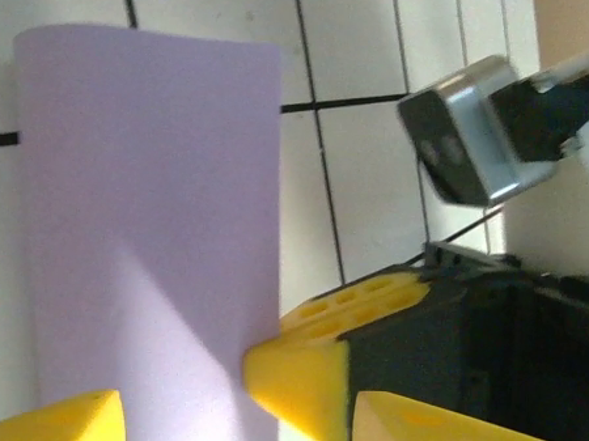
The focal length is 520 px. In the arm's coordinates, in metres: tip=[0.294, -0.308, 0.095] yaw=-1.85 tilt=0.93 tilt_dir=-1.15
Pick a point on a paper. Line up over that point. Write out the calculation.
Paper: at (145, 275)
Going straight down, the gripper lands at: (30, 357)
Error right in the picture: about 0.032 m
Error up in the picture: about 0.024 m
Picture right, in the arm's axes = (cos(yaw), sin(yaw)) = (cos(-1.85), sin(-1.85)) = (-0.276, -0.961)
Picture up, in the arm's axes = (-sin(yaw), cos(yaw)) = (0.961, -0.276)
Move = error right * picture right + error up * picture up = 0.032 * (-0.276, -0.961) + 0.024 * (0.961, -0.276) = (0.014, -0.037) m
Target = tip + move = (0.294, -0.308) + (0.014, -0.037) = (0.308, -0.345) m
Distance to move = sqrt(0.014^2 + (-0.037)^2) = 0.040 m
Lined up already (within 0.02 m)? 0.040 >= 0.02, so no
